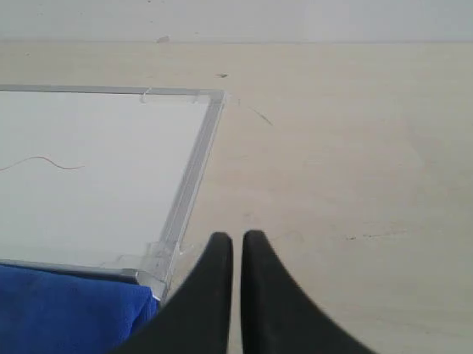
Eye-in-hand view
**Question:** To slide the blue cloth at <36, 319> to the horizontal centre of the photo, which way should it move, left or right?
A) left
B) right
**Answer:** B

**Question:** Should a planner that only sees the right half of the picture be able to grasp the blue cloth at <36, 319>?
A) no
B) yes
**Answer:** A

